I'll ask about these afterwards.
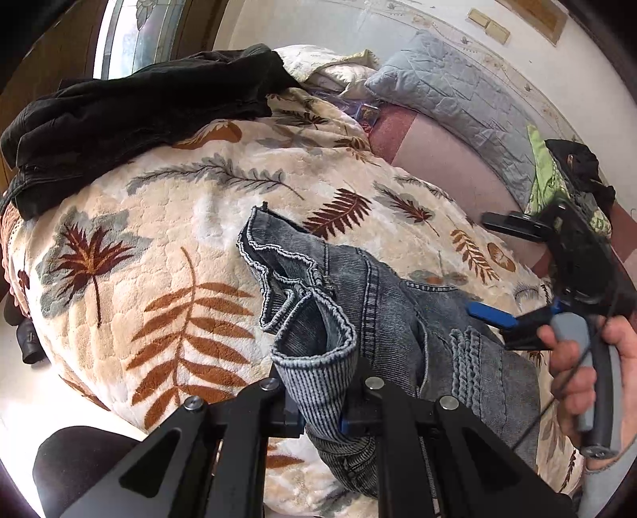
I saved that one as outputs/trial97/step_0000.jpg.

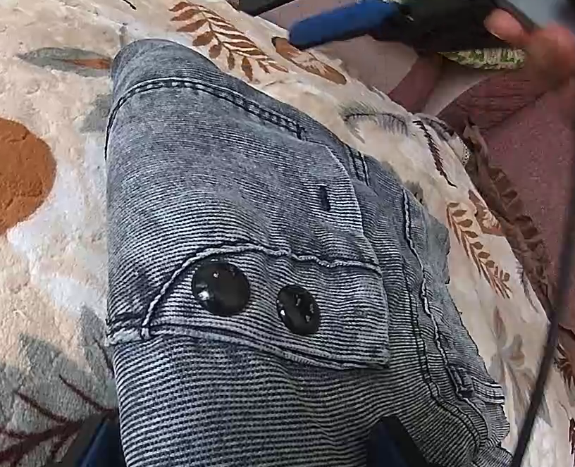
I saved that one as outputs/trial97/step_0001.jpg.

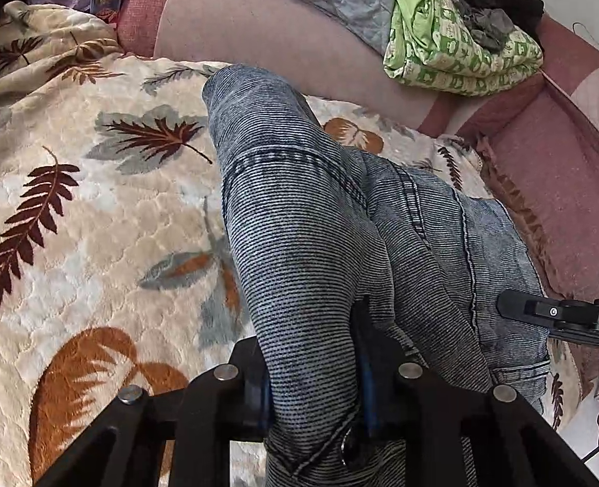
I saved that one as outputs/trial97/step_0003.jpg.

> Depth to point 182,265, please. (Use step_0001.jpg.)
~10.1 cm
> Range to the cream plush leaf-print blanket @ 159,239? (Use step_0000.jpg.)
~18.8 cm
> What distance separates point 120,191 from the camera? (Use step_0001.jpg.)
~12.0 cm
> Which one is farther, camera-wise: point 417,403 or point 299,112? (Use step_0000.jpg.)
point 299,112
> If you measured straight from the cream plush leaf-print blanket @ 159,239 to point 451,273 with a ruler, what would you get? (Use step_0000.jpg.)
~39.2 cm
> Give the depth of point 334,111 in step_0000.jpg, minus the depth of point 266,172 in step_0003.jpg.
45.3 cm
